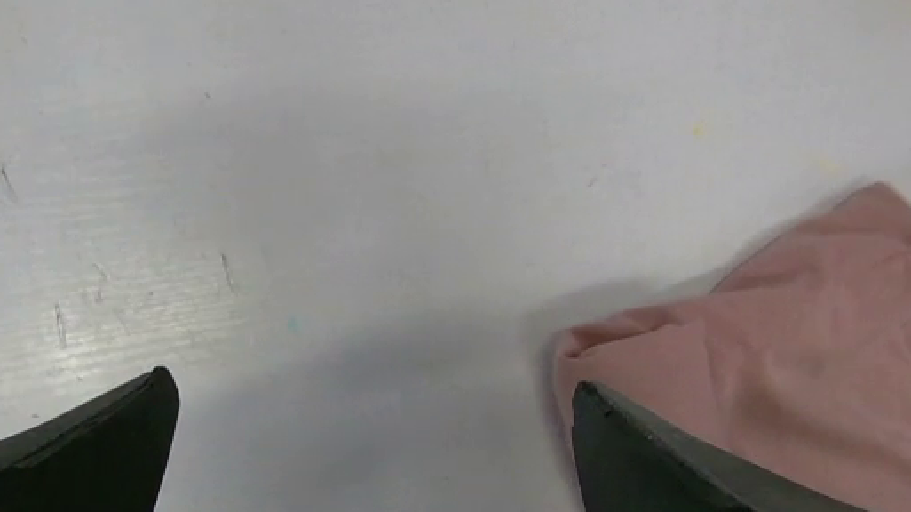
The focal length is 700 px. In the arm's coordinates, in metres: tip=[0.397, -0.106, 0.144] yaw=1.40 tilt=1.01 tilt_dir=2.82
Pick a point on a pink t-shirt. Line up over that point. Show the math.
Pink t-shirt: pixel (828, 361)
Spot straight below the gripper: (312, 389)
Gap right in the picture ≈ 0.227 m
Gap up in the picture ≈ 0.015 m
Picture right, in the arm's axes = (cos(yaw), sin(yaw)) = (cos(1.40), sin(1.40)) = (0.170, 0.985)
Picture up, in the arm's axes = (-sin(yaw), cos(yaw)) = (-0.985, 0.170)
Move = gap right * picture right + gap up * picture up = 0.227 * (0.170, 0.985) + 0.015 * (-0.985, 0.170) = (0.024, 0.226) m
Target = tip + move = (0.397, -0.106) + (0.024, 0.226) = (0.421, 0.120) m
Length of the move = sqrt(0.024^2 + 0.226^2) = 0.227 m
Lined up already (within 0.02 m)? 0.227 >= 0.02, so no
